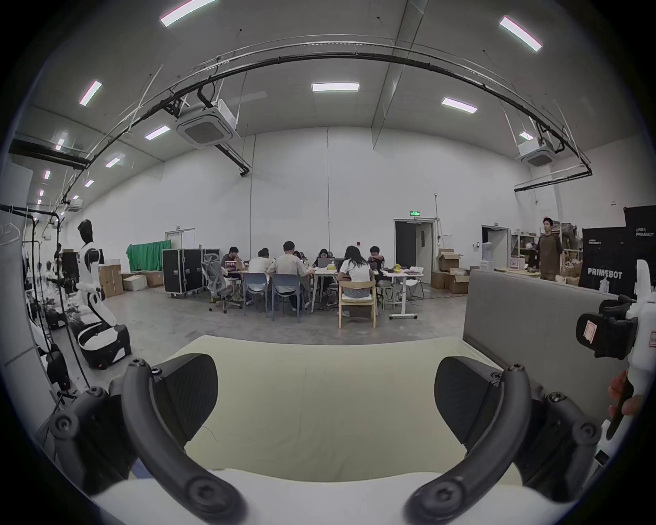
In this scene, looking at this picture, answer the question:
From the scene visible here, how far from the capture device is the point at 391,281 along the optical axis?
3.792 m

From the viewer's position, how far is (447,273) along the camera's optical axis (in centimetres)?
499.3

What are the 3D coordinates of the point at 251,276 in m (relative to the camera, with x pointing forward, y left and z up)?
(3.242, 1.345, -0.225)

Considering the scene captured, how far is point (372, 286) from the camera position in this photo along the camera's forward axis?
2803mm

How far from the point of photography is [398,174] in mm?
5743

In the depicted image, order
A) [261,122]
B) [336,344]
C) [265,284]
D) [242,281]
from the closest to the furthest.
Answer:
[336,344]
[265,284]
[242,281]
[261,122]

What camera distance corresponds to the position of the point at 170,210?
19.749ft

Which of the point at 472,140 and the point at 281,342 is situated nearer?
the point at 281,342

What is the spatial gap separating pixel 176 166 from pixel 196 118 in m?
6.113

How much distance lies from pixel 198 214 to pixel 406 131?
816.0 centimetres

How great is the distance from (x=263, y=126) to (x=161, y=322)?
252.67 inches

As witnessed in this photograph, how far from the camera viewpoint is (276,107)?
14.499 ft

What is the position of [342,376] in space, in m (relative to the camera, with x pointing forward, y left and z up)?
(0.895, -0.074, -0.585)

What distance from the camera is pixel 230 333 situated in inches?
96.23

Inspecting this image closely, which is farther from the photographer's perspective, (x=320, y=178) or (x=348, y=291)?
(x=320, y=178)

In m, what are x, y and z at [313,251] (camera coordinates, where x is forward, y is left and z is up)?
(5.967, 0.445, 0.375)

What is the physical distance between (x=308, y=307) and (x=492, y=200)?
7988 mm

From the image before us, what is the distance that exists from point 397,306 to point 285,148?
595.2cm

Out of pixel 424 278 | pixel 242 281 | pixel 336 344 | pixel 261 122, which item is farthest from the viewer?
pixel 424 278

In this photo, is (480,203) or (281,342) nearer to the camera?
(281,342)

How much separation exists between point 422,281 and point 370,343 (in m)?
5.278

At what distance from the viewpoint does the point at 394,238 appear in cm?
589.7

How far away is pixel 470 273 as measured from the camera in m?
1.120
